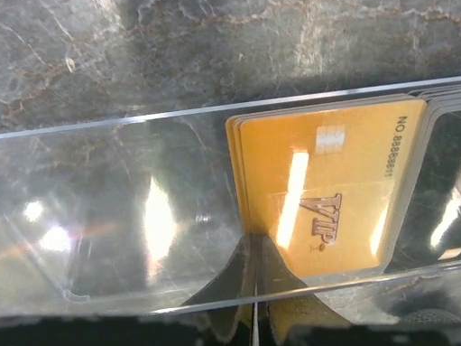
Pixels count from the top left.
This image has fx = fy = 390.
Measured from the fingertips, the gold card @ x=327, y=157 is 5 centimeters away.
